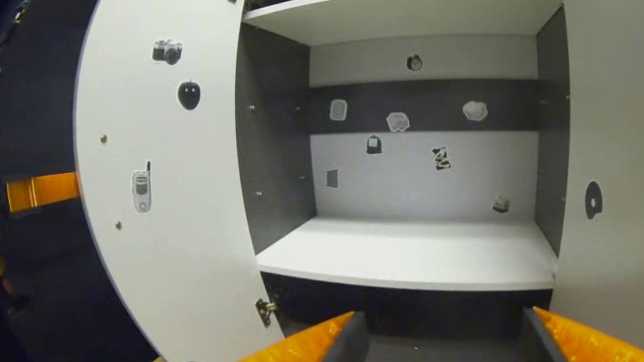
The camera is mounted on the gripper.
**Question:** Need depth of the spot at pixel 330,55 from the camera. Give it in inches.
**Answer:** 26.7 inches, roughly.

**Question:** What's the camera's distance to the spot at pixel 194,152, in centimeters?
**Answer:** The camera is 41.7 centimeters from the spot at pixel 194,152.

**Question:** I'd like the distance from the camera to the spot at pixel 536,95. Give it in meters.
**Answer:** Maybe 0.510 meters.

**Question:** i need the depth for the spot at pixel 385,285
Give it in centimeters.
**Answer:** The depth is 43.9 centimeters.

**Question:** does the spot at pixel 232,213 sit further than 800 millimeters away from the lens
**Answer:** no

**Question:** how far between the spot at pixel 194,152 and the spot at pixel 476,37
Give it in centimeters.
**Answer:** The distance is about 57.4 centimeters.

